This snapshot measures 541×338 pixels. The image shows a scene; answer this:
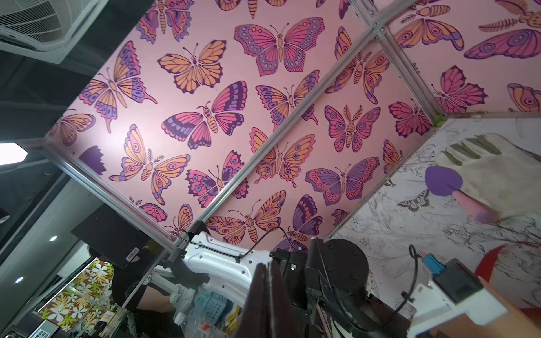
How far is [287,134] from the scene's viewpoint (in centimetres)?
69.8

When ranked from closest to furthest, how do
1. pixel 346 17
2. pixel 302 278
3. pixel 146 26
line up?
pixel 302 278 → pixel 146 26 → pixel 346 17

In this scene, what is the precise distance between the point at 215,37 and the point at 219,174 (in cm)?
42.9

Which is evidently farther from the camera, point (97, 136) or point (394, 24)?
point (97, 136)

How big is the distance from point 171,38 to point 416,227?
88.6cm

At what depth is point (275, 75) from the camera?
0.658 m

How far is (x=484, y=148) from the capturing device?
0.488 metres

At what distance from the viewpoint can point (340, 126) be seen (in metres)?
0.712

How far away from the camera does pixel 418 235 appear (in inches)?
19.02

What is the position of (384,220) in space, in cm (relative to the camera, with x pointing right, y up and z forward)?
(36.6, -15.9, 58.5)

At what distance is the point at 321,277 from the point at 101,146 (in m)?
0.782

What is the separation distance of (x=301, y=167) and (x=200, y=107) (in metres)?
0.417

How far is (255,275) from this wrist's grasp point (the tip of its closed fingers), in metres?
0.015

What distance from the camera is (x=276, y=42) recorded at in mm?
638

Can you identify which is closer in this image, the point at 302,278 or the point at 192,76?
the point at 302,278

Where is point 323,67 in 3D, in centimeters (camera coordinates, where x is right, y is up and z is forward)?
(20.4, 32.2, 66.6)

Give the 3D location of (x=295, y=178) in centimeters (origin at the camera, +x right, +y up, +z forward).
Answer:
(11.5, -4.8, 73.5)

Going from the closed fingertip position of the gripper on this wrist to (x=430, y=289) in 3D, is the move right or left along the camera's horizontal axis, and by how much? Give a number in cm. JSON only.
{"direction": "right", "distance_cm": 18.3}

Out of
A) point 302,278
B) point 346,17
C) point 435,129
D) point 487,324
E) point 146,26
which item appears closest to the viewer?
point 487,324

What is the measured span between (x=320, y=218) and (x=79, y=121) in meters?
0.919

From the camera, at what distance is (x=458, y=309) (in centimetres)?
19.0

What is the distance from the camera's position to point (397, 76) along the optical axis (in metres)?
0.694

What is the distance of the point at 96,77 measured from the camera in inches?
23.98

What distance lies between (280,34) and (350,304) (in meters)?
0.696

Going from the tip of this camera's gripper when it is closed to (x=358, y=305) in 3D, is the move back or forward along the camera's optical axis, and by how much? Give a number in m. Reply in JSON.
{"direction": "forward", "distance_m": 0.130}

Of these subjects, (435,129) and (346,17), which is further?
(435,129)

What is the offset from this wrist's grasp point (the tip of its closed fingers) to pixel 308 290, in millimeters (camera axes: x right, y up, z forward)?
(59, -108, 163)
